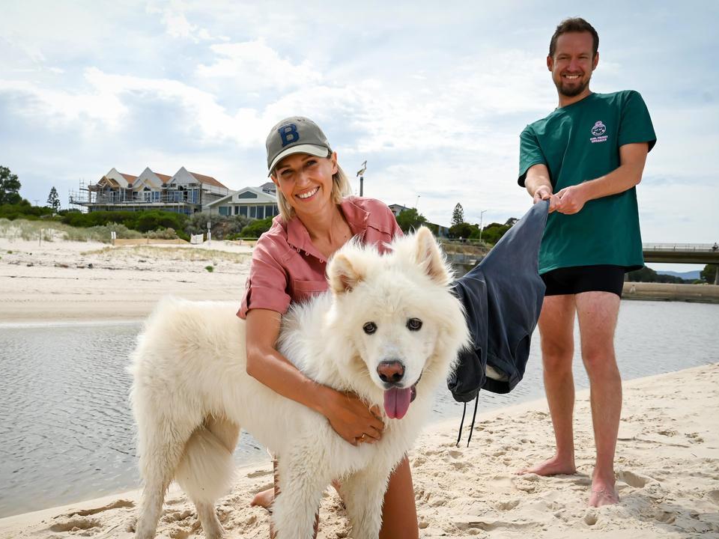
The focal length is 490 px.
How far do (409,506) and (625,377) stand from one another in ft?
24.0

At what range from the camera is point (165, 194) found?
65.9 m

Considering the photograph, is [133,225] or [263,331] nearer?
[263,331]

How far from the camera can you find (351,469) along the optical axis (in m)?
2.44

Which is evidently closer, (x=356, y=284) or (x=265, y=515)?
(x=356, y=284)

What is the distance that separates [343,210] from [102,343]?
7738mm

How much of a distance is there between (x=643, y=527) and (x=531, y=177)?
224 cm

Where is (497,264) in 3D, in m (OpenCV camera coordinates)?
(0.79, -0.03, 2.85)

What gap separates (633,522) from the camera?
2905 millimetres

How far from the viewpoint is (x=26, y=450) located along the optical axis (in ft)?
14.5

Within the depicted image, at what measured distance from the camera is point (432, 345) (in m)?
2.23

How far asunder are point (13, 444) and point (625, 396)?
7.23 metres

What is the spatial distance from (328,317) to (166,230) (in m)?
37.7

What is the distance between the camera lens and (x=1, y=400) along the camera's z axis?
562 centimetres

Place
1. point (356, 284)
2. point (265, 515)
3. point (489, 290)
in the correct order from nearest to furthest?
point (356, 284), point (489, 290), point (265, 515)

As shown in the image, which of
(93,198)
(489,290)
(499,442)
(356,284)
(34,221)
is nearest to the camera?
(356,284)

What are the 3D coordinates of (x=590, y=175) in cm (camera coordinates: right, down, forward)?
(152, -62, 330)

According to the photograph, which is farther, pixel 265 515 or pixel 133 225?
pixel 133 225

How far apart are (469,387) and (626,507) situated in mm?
1371

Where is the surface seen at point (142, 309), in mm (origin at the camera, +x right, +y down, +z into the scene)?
(-5662, 1047, 12627)

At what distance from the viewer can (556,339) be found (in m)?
3.63

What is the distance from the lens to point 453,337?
2.27 meters

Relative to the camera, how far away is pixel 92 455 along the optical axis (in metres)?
4.38
